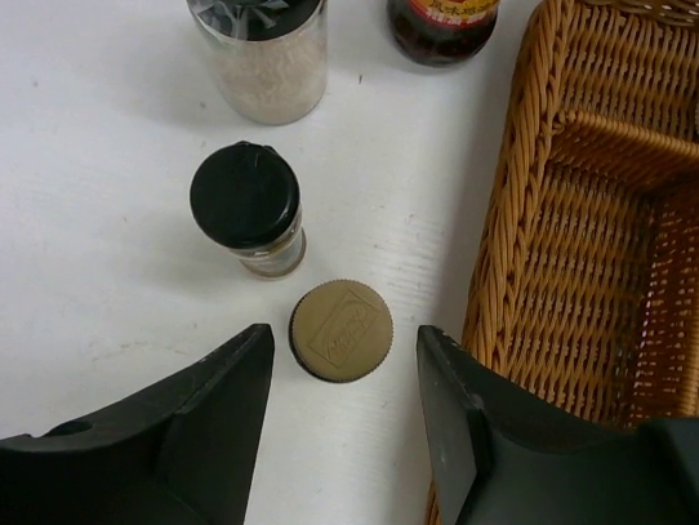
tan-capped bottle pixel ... (342, 332)
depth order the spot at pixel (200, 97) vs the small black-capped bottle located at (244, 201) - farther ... spot at pixel (200, 97)
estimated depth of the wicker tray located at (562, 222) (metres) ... 0.29
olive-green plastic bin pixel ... no olive-green plastic bin in view
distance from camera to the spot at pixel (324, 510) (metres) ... 0.27
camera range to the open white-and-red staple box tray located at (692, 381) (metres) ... not in frame
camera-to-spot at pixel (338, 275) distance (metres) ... 0.29
